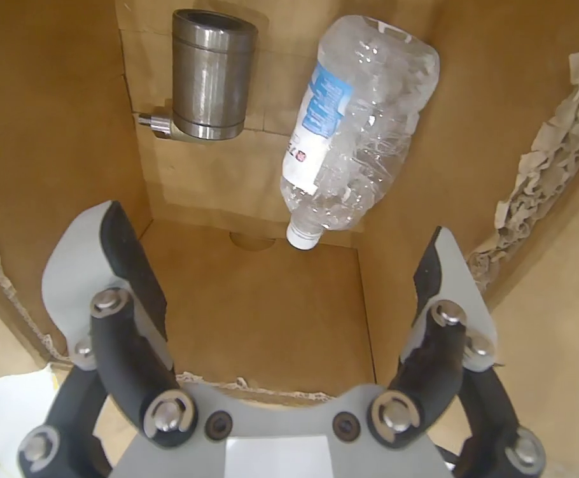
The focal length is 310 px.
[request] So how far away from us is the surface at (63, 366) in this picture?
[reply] Roughly 0.206 m
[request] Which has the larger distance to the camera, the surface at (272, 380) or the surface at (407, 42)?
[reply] The surface at (272, 380)
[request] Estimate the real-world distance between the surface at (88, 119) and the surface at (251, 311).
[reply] Roughly 0.187 m
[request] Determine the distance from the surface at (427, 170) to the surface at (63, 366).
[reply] Roughly 0.272 m
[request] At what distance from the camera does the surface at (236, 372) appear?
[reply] Roughly 0.229 m
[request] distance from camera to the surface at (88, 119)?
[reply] Roughly 0.193 m
